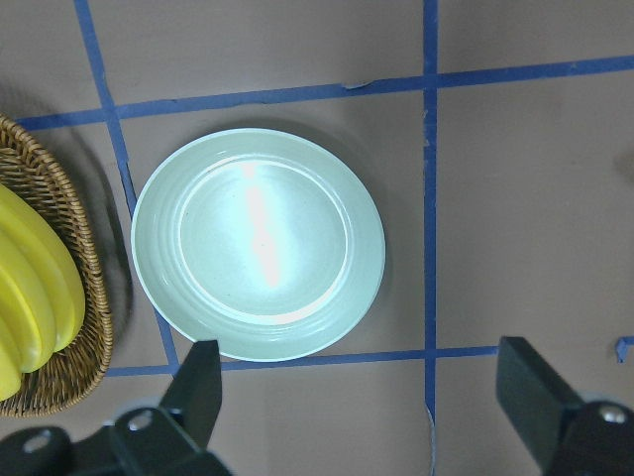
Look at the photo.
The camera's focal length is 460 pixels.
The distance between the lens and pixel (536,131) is 13.5 inches.
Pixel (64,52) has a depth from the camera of 13.0 inches.
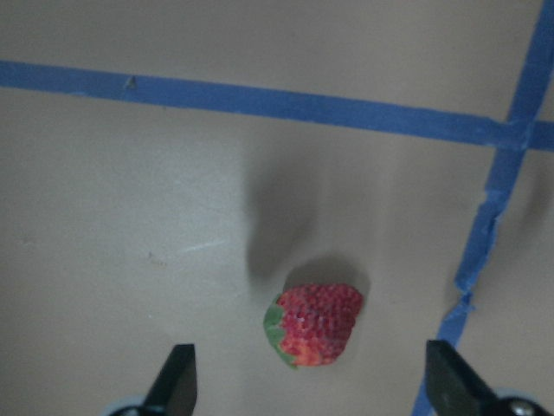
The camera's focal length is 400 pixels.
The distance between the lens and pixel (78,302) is 7.3 inches.
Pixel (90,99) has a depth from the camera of 6.0 inches.
